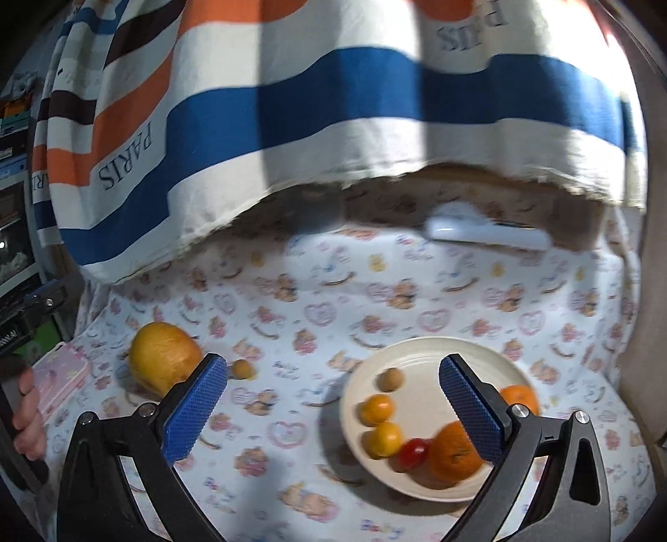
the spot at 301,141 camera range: 8 inches
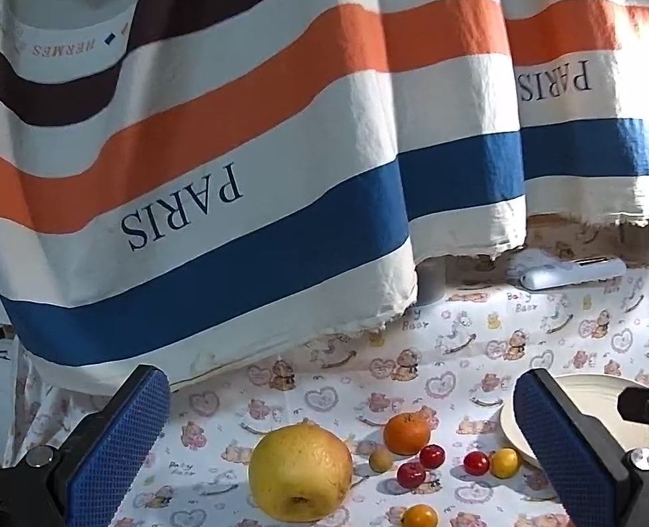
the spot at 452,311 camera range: 17 inches
